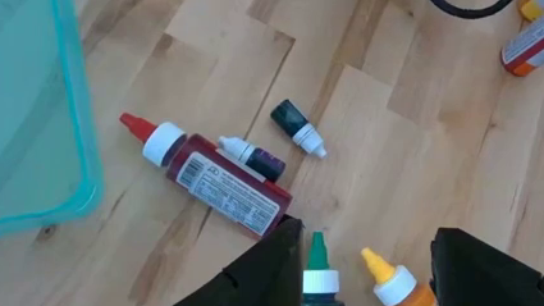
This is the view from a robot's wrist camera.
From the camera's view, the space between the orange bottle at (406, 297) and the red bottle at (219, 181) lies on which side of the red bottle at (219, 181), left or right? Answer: Right
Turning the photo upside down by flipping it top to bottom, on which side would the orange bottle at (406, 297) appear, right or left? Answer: Right
